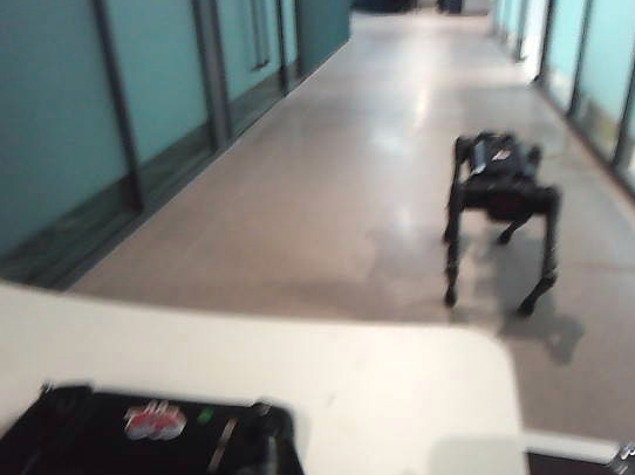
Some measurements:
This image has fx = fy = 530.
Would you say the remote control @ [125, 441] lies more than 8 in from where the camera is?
yes
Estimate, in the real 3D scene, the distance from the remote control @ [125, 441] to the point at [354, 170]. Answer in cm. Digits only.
287.5
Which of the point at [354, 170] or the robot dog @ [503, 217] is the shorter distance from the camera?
robot dog @ [503, 217]
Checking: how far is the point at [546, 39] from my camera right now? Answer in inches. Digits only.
184.1
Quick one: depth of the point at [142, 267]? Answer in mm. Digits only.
2202
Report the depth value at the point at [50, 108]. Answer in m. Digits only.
1.946
